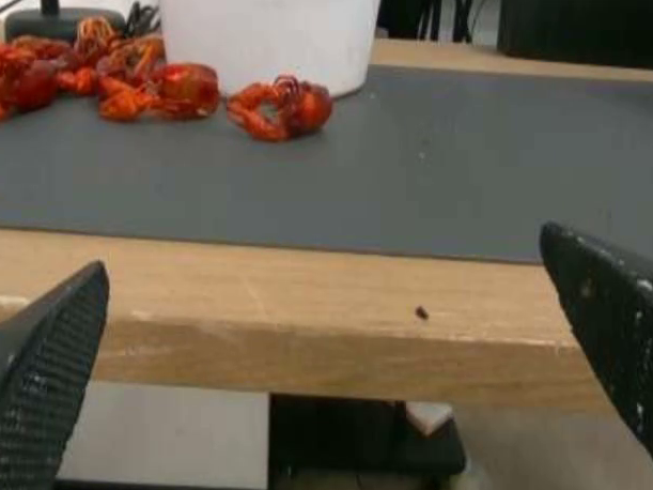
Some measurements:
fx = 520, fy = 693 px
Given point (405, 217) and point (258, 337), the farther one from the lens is point (405, 217).
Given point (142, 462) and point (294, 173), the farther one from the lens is point (142, 462).
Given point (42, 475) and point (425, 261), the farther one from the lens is point (425, 261).
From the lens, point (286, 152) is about 32.7 centimetres away.
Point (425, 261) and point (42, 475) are 17.1 centimetres apart.
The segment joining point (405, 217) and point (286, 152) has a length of 9.9 centimetres.
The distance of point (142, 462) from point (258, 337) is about 97.8 centimetres.
